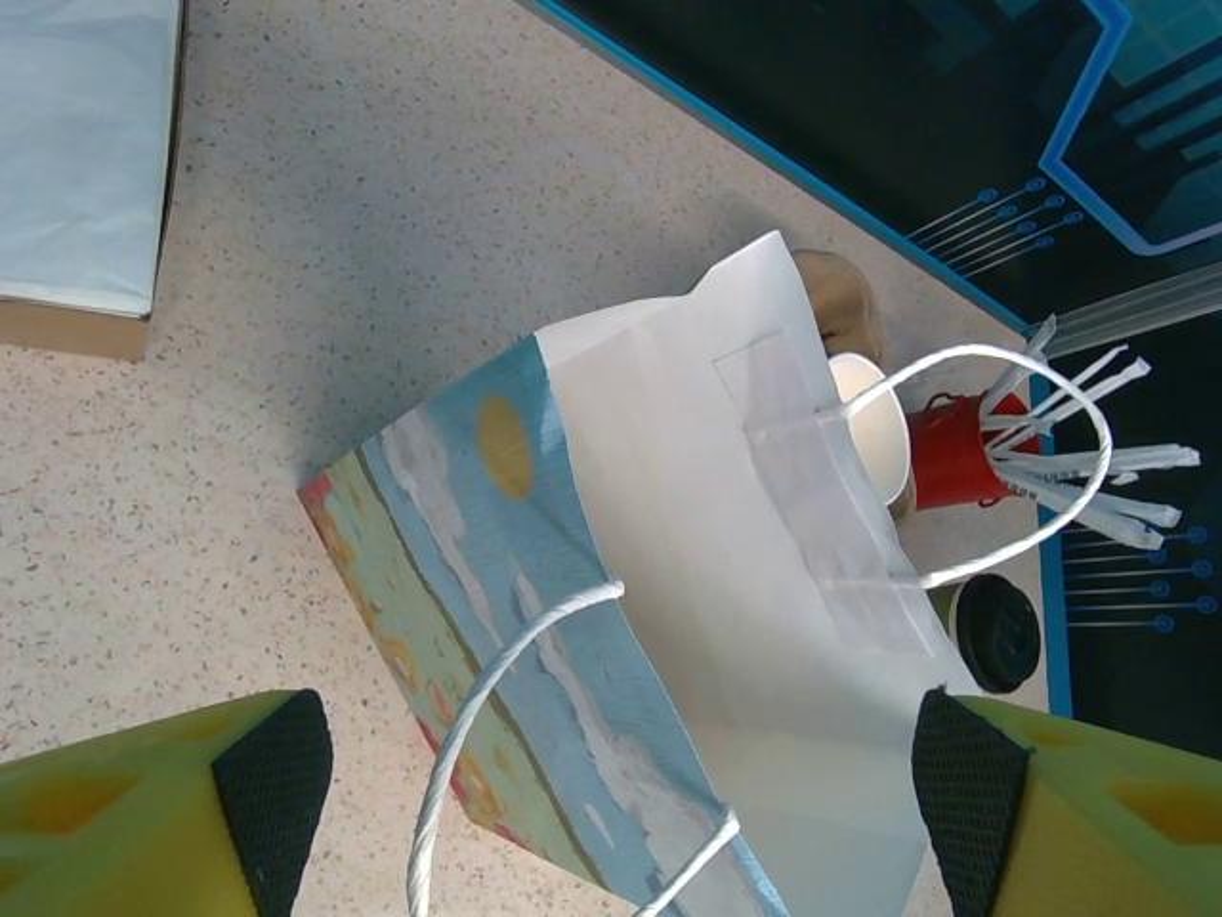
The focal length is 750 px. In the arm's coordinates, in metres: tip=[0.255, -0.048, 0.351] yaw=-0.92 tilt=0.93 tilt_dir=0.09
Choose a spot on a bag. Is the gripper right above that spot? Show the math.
Bag: at (604, 711)
Spot straight below the gripper: (215, 678)
Gap right in the image ≈ 0.071 m
Gap up in the image ≈ -0.005 m
Image right, in the arm's axes = (cos(yaw), sin(yaw)) = (cos(-0.92), sin(-0.92)) = (0.606, -0.796)
Image up, in the arm's axes = (-sin(yaw), cos(yaw)) = (0.796, 0.606)
Move = gap right × image right + gap up × image up = 0.071 × (0.606, -0.796) + (-0.005) × (0.796, 0.606) = (0.039, -0.060) m
Target = tip + move = (0.255, -0.048) + (0.039, -0.060) = (0.294, -0.108) m
Distance to move = √(0.039² + (-0.060)²) = 0.072 m
Lined up (within 0.02 m)? 0.072 ≥ 0.02, so no
